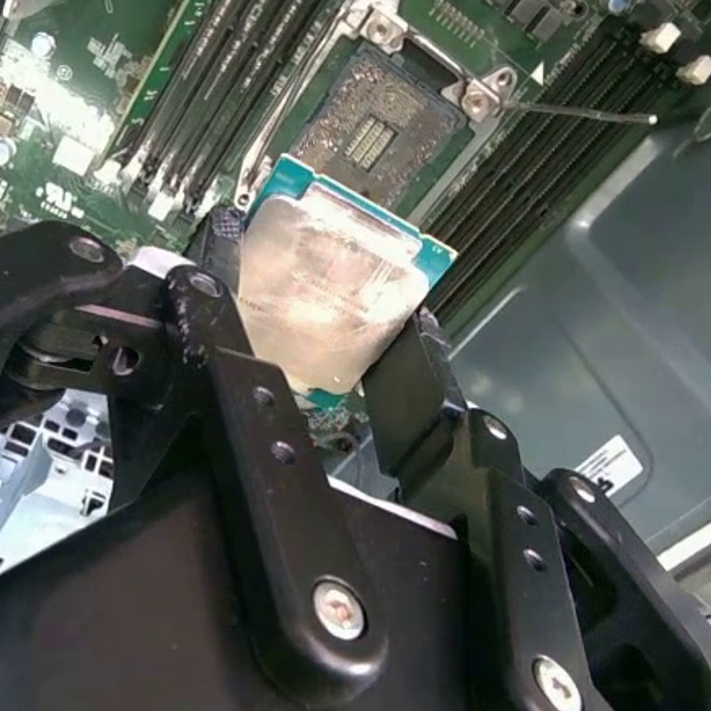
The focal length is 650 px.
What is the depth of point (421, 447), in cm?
12.6
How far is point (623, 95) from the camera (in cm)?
24.2
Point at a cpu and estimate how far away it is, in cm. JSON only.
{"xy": [333, 295], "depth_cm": 14.3}
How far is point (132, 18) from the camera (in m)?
0.23
